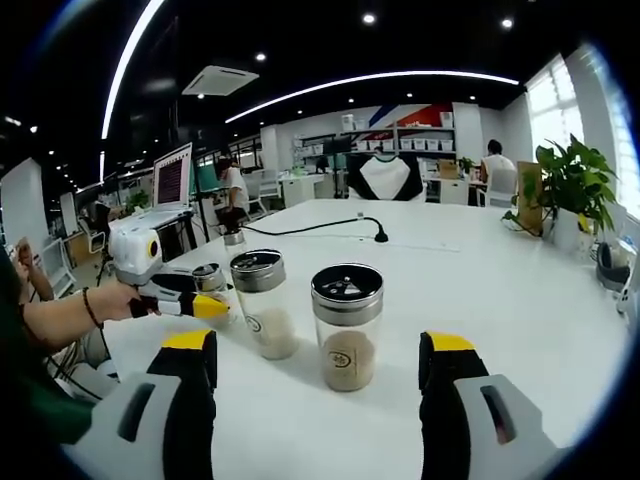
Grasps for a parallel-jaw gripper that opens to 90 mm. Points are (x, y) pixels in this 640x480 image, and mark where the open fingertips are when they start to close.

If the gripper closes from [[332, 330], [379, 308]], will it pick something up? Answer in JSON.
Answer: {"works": false, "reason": "too_narrow"}

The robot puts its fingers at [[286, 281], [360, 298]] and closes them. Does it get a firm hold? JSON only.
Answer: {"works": false, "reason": "finger_hits_object"}

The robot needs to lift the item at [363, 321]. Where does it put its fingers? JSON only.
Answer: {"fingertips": [[301, 312], [395, 309]]}

